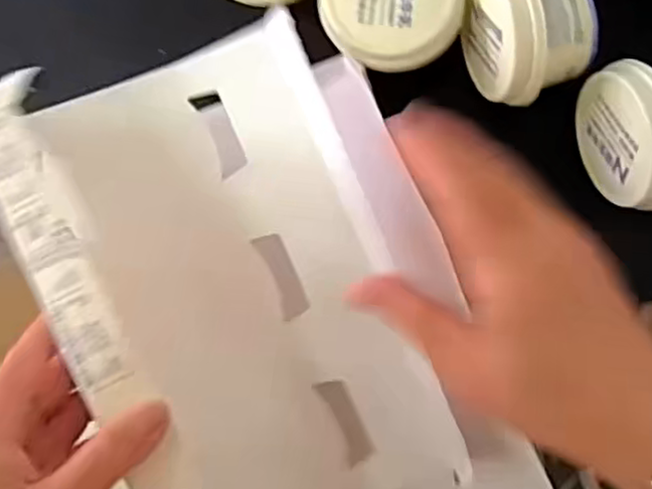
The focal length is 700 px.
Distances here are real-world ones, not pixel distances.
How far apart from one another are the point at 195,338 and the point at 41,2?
0.867ft

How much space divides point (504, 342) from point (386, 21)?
0.215m

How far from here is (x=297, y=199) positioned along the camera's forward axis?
414 mm

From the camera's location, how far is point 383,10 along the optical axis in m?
0.395

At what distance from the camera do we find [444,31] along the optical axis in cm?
39.4

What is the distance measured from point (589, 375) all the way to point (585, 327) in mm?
17

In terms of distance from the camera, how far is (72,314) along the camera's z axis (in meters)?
0.348

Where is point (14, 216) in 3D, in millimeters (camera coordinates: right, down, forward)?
(-136, -17, 345)

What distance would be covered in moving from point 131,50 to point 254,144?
0.130 m

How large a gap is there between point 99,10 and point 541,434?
394 mm

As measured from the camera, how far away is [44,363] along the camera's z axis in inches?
14.72

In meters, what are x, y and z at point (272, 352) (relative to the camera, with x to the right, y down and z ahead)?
(-0.026, 0.057, 0.421)

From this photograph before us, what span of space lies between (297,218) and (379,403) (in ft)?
0.376

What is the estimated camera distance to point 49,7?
0.493 m

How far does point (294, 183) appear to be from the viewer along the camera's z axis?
1.357 feet

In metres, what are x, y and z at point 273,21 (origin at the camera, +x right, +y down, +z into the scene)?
(-0.029, -0.128, 0.393)

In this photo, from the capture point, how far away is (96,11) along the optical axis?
486 mm

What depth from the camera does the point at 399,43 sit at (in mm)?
398
